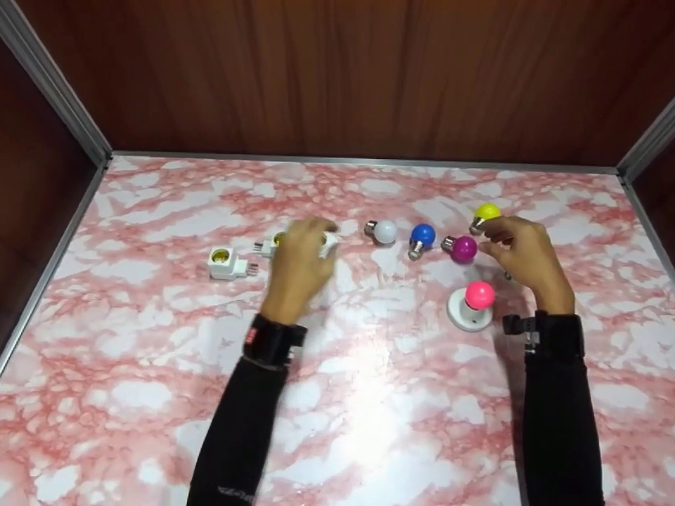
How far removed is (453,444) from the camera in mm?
508

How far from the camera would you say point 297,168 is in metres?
0.804

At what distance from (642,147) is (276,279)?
0.832m

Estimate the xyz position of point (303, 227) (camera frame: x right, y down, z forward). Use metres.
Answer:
(-0.045, -0.034, 0.498)

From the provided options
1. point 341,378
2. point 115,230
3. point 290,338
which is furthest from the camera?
point 115,230

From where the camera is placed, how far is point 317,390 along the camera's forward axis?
553mm

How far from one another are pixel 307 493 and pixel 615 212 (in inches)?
30.55

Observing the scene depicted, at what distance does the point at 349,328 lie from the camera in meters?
0.603

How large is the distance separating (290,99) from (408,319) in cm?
48.4

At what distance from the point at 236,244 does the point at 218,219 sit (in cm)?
6.9

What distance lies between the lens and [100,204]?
0.741m

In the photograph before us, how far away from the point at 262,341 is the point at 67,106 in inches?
25.44

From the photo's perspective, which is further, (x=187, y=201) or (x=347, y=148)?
(x=347, y=148)

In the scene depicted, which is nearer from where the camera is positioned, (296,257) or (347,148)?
(296,257)

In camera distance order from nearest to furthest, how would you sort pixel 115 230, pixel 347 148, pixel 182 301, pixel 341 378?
pixel 341 378 < pixel 182 301 < pixel 115 230 < pixel 347 148

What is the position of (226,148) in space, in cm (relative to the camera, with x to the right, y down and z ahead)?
(-24.6, -23.4, 84.3)

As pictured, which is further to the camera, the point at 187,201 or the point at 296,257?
the point at 187,201

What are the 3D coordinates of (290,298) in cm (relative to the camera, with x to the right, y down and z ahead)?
(-5.8, 5.7, 46.8)

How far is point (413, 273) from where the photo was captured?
0.660 meters

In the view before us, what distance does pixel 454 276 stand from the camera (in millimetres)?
658

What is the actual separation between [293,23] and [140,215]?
447mm

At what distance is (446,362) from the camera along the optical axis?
1.873 feet

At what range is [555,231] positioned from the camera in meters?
0.716
